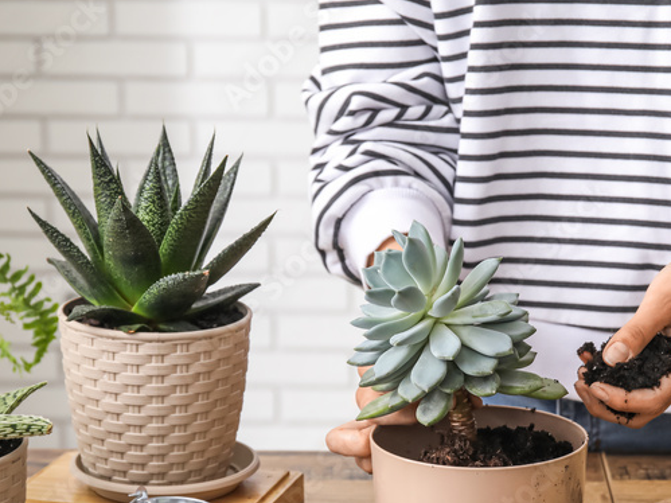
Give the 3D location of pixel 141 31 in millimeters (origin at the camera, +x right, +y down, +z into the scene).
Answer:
(-460, -522, 2871)

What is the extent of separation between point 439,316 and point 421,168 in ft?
1.90

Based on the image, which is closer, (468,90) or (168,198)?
(168,198)

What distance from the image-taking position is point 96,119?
2913 mm

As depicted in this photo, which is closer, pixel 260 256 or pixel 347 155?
pixel 347 155

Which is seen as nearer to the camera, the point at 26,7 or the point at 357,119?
the point at 357,119

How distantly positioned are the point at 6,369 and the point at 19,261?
273 millimetres

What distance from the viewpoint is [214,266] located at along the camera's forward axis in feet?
3.43

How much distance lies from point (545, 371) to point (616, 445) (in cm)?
13

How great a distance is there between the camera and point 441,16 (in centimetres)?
142

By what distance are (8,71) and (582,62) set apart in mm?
1845

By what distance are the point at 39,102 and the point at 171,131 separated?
0.32 metres

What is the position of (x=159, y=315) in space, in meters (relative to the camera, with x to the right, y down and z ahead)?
(-0.15, 0.06, 1.04)

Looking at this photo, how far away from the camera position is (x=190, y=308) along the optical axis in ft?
3.44

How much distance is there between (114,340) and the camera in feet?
3.35

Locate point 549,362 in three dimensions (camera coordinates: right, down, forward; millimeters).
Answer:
(262, 136, 1444)

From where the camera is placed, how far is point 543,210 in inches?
56.9

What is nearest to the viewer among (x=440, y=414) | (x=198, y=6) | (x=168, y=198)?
(x=440, y=414)

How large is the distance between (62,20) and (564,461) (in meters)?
2.25

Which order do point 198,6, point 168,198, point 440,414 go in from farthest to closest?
point 198,6 → point 168,198 → point 440,414

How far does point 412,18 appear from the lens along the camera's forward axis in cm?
144

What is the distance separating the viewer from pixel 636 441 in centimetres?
147

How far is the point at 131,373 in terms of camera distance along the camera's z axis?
1.02 m
